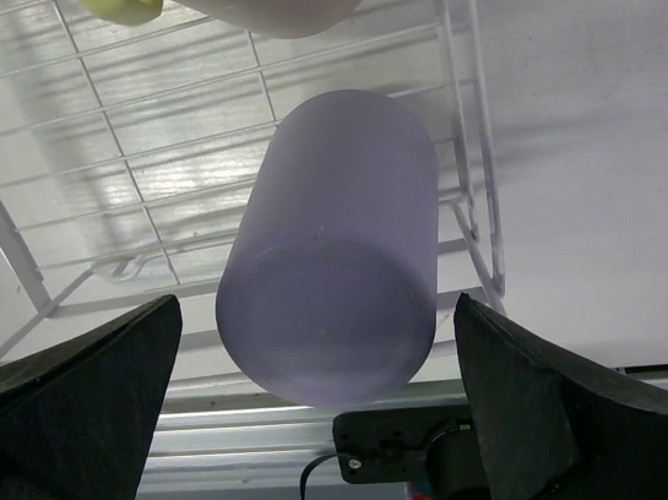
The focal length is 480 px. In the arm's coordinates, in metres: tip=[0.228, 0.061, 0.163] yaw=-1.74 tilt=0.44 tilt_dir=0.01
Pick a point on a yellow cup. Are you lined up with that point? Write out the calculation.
Yellow cup: pixel (124, 5)
Spot straight below the gripper: (314, 308)
Gap right in the picture ~ -0.076 m
Gap up in the picture ~ 0.086 m
Picture right, in the arm's axes = (cos(yaw), sin(yaw)) = (cos(-1.74), sin(-1.74)) = (-0.168, -0.986)
Picture up, in the arm's axes = (-sin(yaw), cos(yaw)) = (0.986, -0.168)
Move = gap right * picture right + gap up * picture up = -0.076 * (-0.168, -0.986) + 0.086 * (0.986, -0.168) = (0.098, 0.060) m
New position = tip + move = (0.228, 0.061) + (0.098, 0.060) = (0.326, 0.121) m
Length of the move = sqrt(0.098**2 + 0.060**2) = 0.115 m
Lined up (within 0.02 m)? 0.115 >= 0.02, so no
